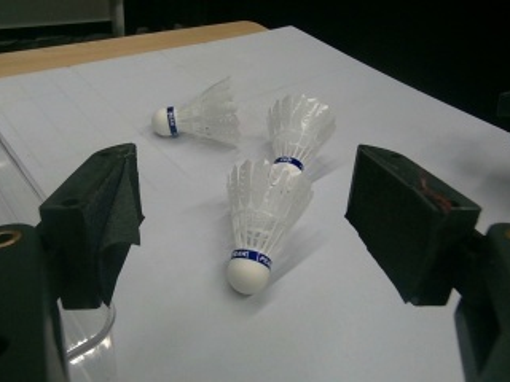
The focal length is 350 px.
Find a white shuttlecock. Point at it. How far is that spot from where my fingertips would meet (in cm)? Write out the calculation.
Where the fingertips would meet: at (243, 176), depth ≈ 10.8 cm
White shuttlecock: at (206, 118), depth ≈ 29.9 cm
Ahead = object depth - fingertip depth = 29.9 - 10.8 = 19.1 cm
Right of the fingertips ≈ -2.4 cm
Down from the fingertips ≈ -5.8 cm
Distance = sqrt(ahead^2 + right^2 + down^2) = sqrt(19.1^2 + (-2.4)^2 + (-5.8)^2) = 20.1 cm
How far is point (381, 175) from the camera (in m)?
0.094
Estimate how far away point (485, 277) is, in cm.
6.9
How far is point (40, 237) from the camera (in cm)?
7.4
